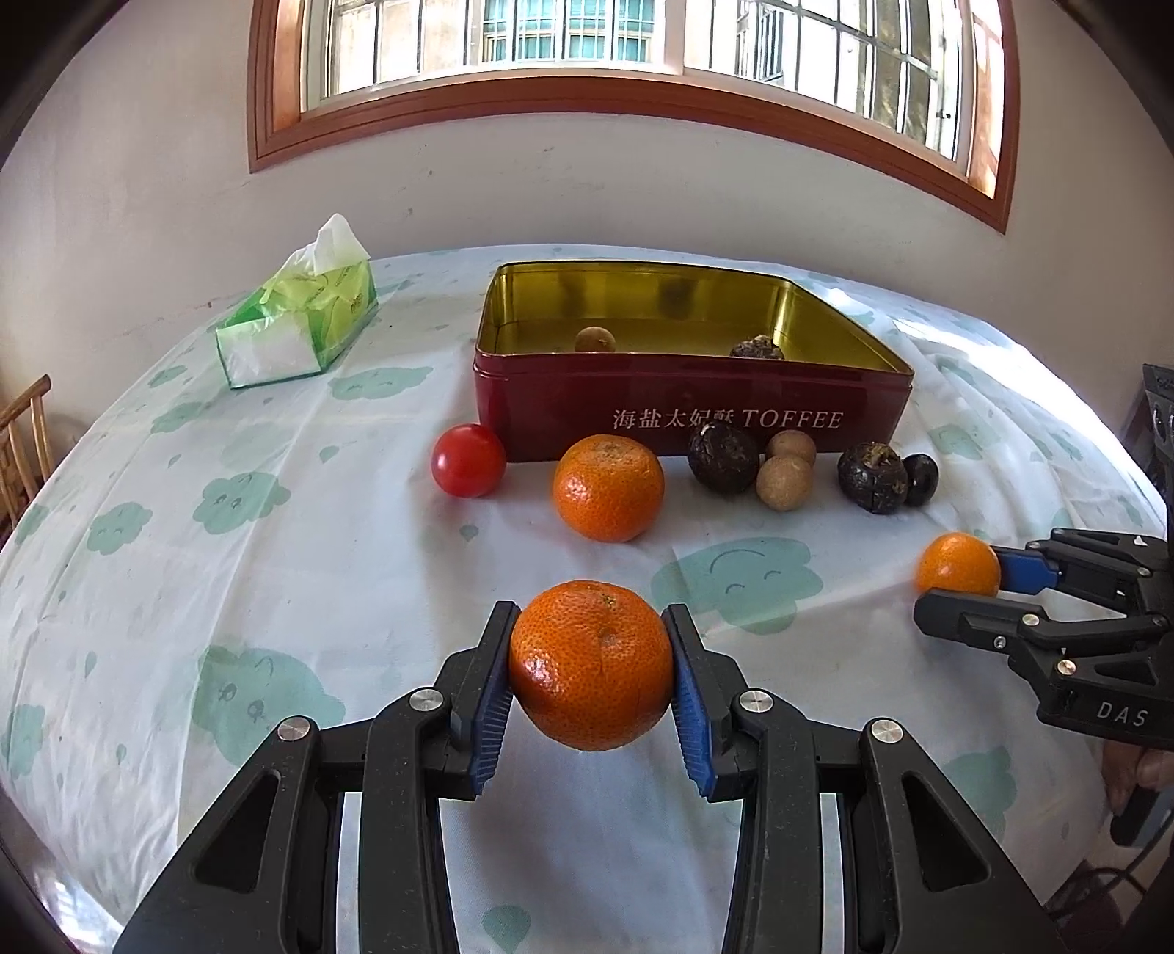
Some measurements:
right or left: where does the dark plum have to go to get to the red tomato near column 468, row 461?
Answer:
Left
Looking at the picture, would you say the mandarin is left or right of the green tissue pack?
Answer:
Right
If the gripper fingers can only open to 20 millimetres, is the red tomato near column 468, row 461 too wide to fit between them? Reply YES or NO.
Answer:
YES
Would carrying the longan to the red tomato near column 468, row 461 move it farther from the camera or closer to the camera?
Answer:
Closer
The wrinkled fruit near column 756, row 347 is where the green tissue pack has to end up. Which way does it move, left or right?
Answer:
Right
